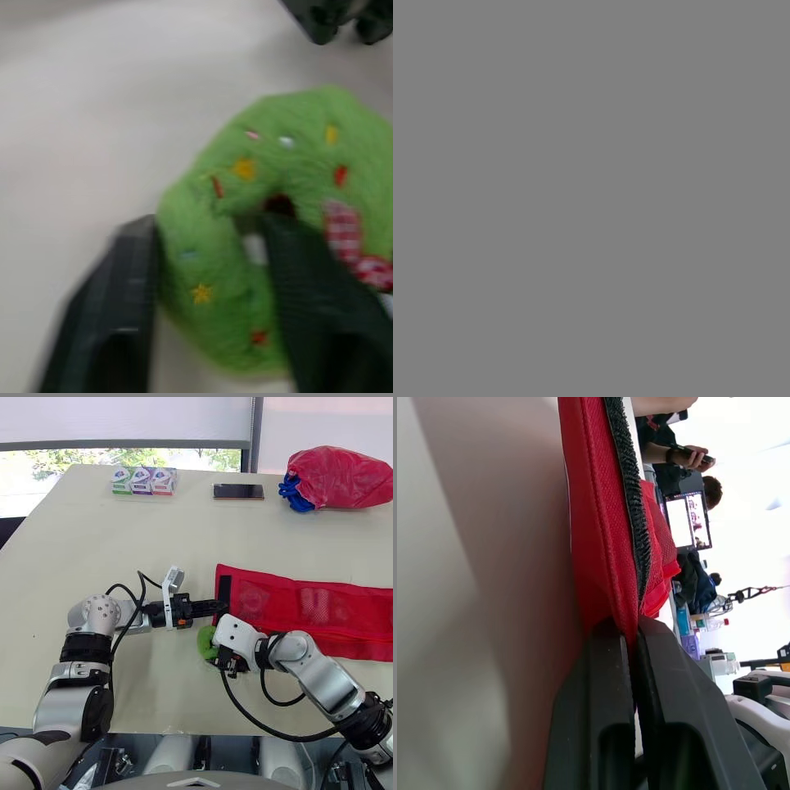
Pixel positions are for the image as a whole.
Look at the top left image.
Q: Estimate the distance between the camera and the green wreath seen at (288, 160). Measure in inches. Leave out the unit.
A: 3.7
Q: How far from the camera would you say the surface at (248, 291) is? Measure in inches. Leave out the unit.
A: 3.5
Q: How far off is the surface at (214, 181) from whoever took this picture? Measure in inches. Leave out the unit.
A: 3.7
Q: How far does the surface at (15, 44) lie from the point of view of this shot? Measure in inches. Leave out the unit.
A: 5.3
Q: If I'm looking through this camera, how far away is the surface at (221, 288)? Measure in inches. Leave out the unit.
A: 3.4
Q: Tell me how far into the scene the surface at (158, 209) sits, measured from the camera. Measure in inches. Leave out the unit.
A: 3.7
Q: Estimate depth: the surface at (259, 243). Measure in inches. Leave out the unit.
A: 3.7
